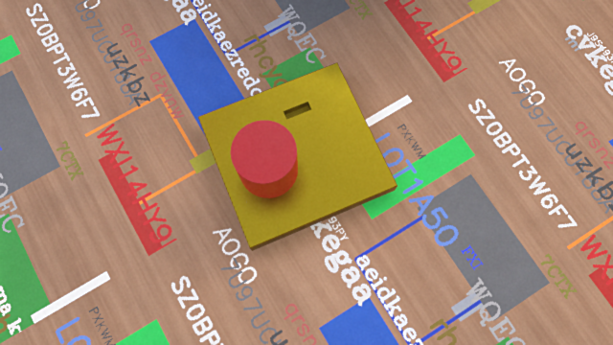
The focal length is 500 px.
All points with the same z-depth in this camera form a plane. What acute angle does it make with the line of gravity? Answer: 75 degrees.
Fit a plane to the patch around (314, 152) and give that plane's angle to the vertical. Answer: 90 degrees.
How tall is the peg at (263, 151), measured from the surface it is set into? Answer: 0.032 metres.
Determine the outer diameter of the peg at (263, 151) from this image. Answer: 0.032 metres.
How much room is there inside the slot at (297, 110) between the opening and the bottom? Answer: 0.006 metres.
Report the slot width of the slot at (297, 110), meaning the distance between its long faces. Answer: 0.005 metres.
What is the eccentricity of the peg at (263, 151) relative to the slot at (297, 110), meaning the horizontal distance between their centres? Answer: 0.037 metres.
